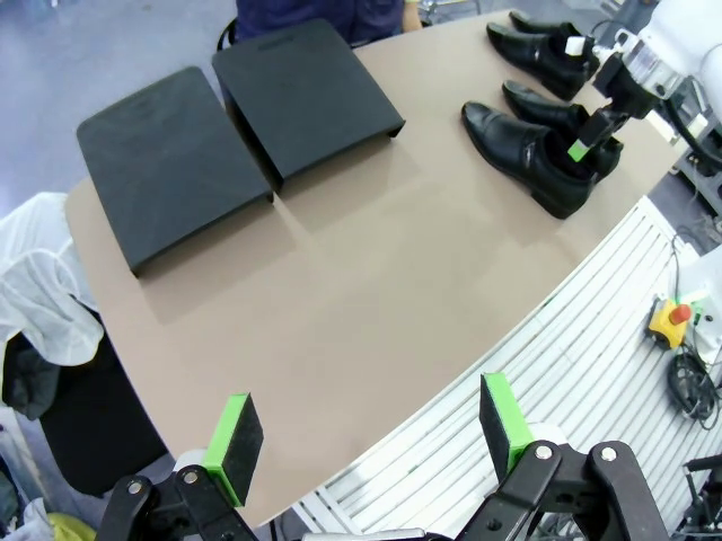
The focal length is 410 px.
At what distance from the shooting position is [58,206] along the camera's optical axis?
732 millimetres

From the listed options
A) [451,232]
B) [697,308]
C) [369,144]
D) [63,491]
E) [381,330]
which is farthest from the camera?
[63,491]

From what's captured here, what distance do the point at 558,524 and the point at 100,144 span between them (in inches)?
36.46

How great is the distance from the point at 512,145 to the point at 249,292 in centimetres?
46.6

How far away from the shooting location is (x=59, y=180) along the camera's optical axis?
1576 millimetres

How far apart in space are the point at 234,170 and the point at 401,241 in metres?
0.25

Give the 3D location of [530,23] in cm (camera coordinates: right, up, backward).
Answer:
(41.6, 63.6, -82.7)

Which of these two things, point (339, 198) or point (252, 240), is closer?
point (252, 240)

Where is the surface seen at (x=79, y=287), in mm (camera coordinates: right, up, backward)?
(-660, -25, -791)

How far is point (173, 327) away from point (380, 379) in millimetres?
279

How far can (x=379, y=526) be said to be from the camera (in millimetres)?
549

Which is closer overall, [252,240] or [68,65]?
[252,240]

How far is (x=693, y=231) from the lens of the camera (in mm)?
1846

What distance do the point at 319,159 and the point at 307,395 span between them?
12.40 inches

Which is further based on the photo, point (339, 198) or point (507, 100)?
point (507, 100)

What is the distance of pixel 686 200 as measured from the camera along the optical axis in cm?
194.7

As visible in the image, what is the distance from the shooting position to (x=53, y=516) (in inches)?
36.50

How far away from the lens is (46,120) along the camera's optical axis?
5.651 ft

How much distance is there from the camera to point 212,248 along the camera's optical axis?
547 millimetres

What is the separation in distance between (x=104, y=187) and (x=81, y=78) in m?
2.27

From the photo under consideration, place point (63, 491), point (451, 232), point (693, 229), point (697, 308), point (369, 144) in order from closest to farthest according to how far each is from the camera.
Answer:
point (451, 232) < point (369, 144) < point (697, 308) < point (63, 491) < point (693, 229)

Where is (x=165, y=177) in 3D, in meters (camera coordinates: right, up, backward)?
(-0.263, 0.132, -0.488)

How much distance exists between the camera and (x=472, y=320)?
0.55 metres
